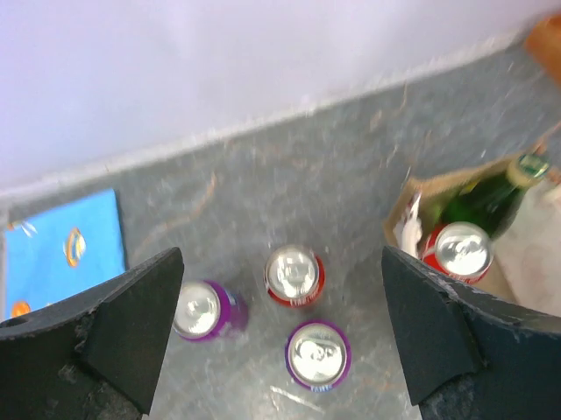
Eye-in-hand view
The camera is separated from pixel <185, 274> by 47.7cm.
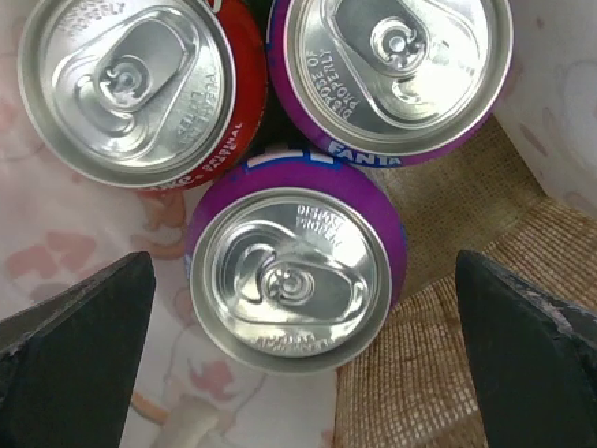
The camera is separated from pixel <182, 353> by 17.1cm.
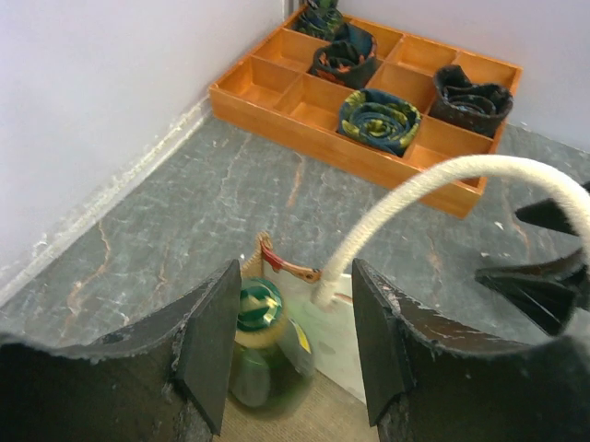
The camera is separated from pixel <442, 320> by 8.5cm.
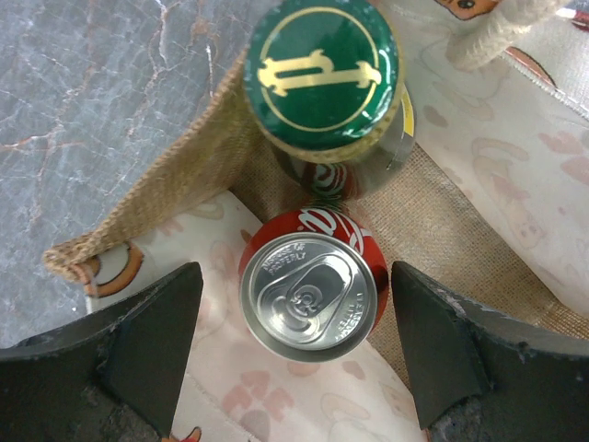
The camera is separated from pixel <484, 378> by 7.2cm.
